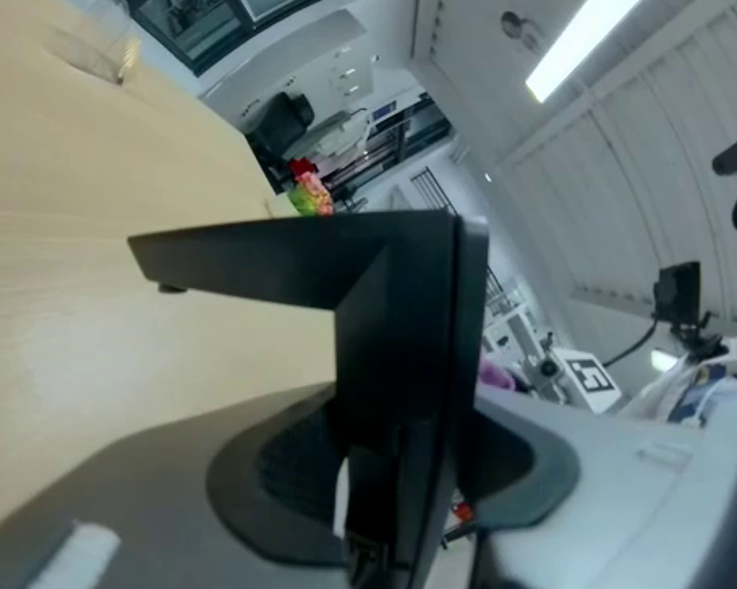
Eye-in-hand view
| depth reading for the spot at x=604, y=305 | 1.89m |
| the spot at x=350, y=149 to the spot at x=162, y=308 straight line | 3.62m |
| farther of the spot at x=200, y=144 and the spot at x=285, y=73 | the spot at x=285, y=73 |
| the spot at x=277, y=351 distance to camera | 0.41m |
